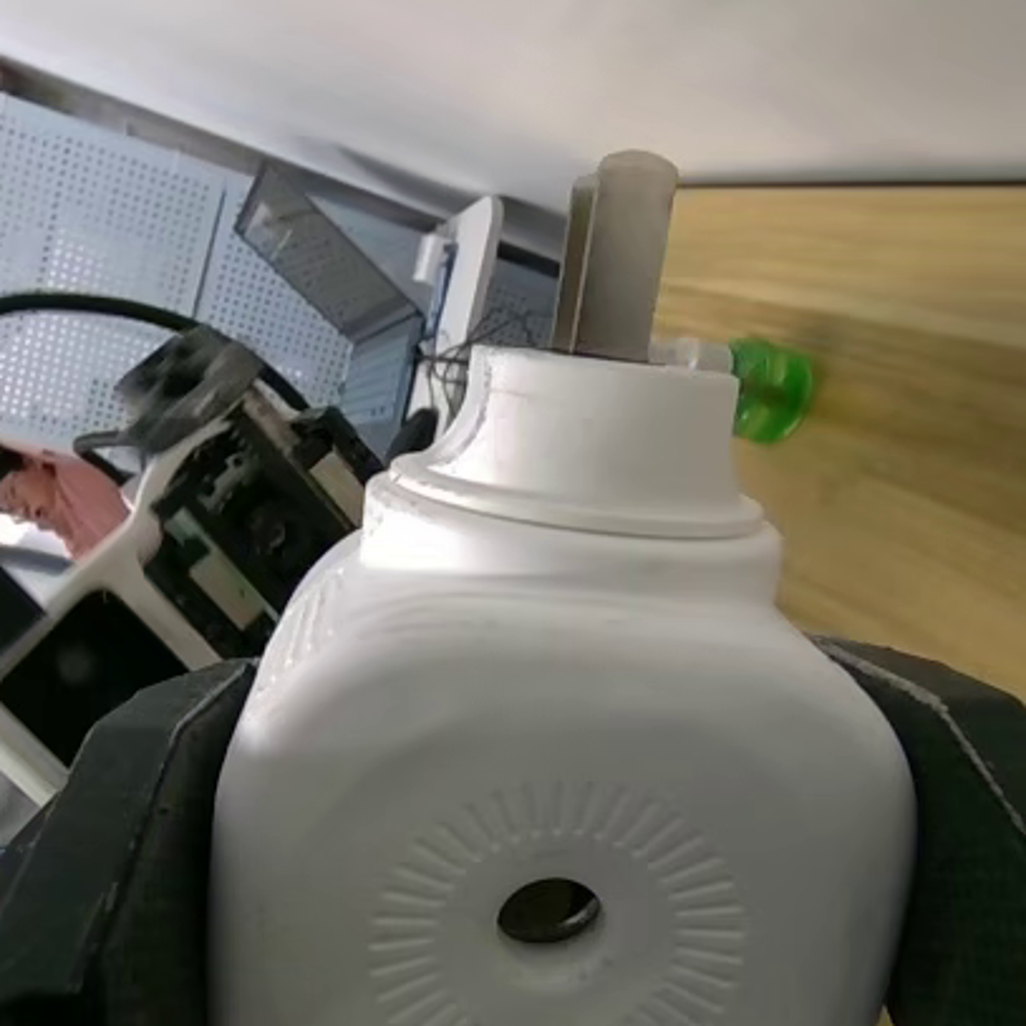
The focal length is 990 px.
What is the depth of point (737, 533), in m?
0.078
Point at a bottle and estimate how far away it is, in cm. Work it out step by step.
Location: (560, 850)
Edge pixels: (224, 763), (905, 775)
Size in the image = √((905 − 224)² + (775 − 763)²) = 681 px
Physical size ≈ 5.3 cm
Depth = focal length × physical size / size in the image = 990 × 5.3 / 681 = 7.7 cm
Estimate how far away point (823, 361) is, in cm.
43.3
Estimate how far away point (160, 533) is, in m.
0.208
